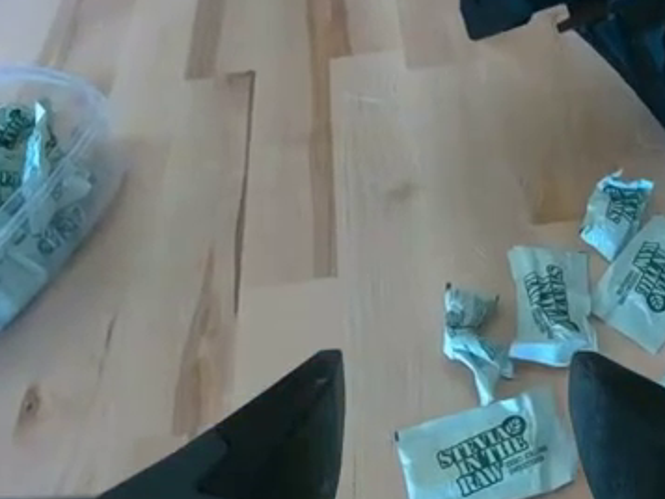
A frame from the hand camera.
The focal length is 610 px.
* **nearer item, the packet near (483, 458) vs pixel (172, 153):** The packet near (483, 458)
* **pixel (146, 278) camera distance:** 28.3 centimetres
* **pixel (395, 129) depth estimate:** 31.1 centimetres
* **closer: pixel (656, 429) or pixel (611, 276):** Pixel (656, 429)
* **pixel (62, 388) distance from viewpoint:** 25.6 centimetres
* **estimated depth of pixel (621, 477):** 8.0 centimetres
